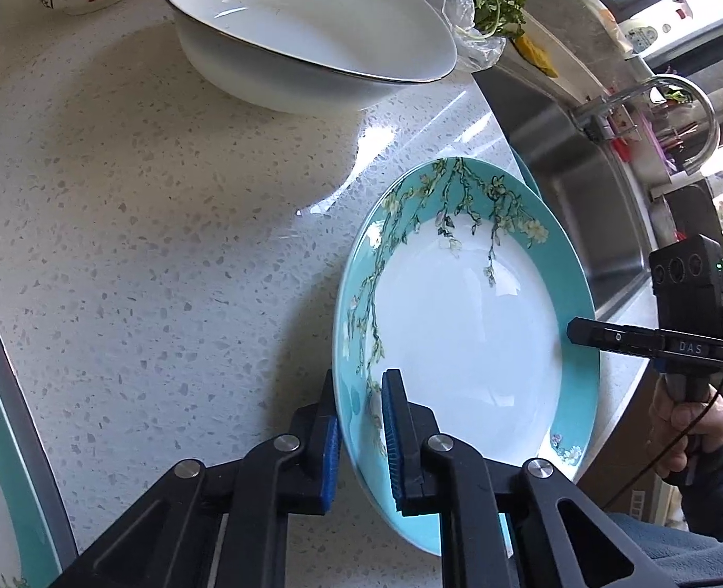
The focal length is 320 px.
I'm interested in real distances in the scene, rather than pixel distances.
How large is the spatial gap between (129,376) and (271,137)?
144 millimetres

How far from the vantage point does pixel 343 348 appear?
0.106 m

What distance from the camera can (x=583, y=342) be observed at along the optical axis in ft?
0.673

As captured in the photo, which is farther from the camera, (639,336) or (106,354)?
(639,336)

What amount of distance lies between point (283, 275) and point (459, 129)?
0.733ft

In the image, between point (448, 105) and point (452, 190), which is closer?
point (452, 190)

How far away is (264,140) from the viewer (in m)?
0.165

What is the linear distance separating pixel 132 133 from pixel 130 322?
100mm

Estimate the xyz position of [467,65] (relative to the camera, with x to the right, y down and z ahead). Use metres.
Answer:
(0.109, -0.241, 0.268)

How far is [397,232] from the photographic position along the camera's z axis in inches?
6.36

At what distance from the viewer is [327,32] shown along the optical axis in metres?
0.204

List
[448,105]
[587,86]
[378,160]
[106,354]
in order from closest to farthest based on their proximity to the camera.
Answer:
[106,354], [378,160], [448,105], [587,86]

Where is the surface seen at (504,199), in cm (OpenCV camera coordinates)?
(9.6, -6.4, 20.0)

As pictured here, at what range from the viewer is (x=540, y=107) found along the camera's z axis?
0.626 metres

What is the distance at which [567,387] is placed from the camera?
20.8 cm

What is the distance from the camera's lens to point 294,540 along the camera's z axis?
0.400ft

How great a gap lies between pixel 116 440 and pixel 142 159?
131 mm

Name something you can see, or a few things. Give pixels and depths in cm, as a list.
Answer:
- large white bowl [309,33]: 19.9 cm
